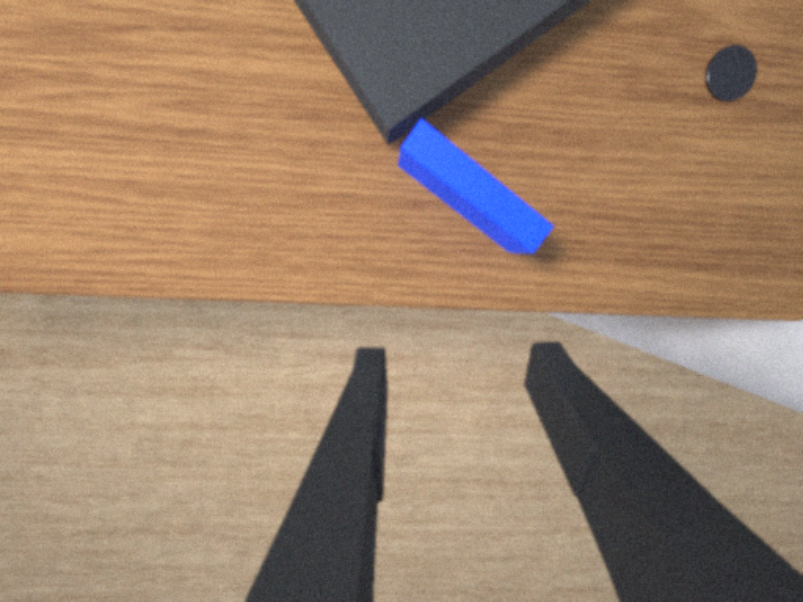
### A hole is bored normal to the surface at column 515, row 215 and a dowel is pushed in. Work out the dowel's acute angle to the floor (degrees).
90°

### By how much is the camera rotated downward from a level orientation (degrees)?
81°

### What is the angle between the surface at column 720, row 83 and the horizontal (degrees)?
1°

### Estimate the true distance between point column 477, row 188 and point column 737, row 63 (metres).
0.156 meters

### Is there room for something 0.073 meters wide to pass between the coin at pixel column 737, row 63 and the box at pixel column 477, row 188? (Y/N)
Y

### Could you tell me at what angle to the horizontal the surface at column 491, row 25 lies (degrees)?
0°

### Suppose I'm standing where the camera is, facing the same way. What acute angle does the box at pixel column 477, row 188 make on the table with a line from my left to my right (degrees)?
36°

